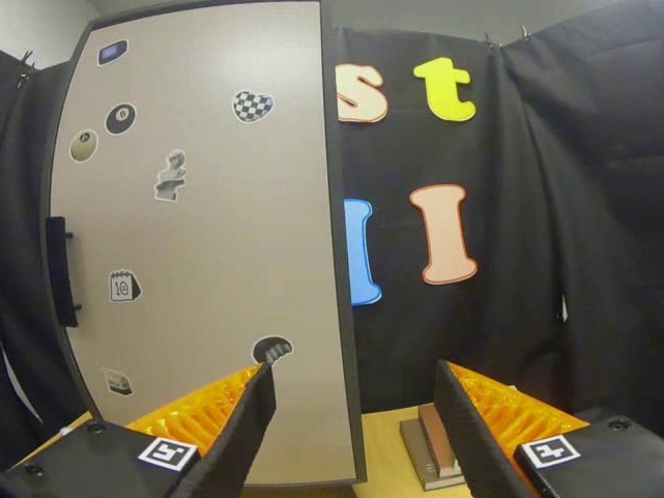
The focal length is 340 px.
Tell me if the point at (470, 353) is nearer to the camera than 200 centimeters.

yes

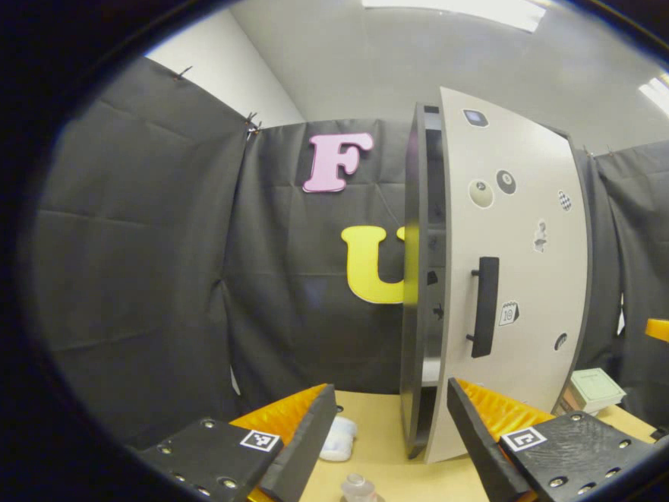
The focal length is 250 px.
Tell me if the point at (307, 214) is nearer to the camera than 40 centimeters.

no

